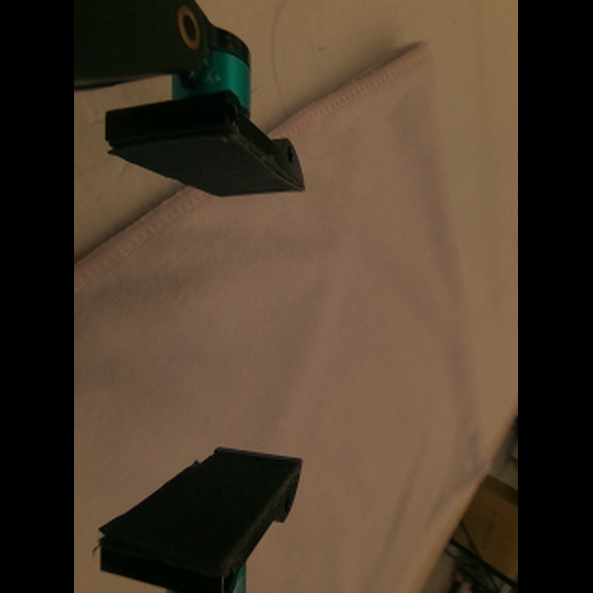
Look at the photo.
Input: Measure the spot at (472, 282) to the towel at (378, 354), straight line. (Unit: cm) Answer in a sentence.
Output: It comes to 12.5 cm.
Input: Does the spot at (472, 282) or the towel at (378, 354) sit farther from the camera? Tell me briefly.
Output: Looks like the spot at (472, 282).
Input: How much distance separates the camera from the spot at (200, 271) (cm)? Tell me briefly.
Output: 14.9 cm or so.
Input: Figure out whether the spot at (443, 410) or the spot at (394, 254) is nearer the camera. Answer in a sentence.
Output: The spot at (394, 254) is closer.
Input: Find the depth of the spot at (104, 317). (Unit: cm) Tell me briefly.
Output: Close to 12.9 cm.
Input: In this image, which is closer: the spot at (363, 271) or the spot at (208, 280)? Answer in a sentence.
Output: I'd say the spot at (208, 280).
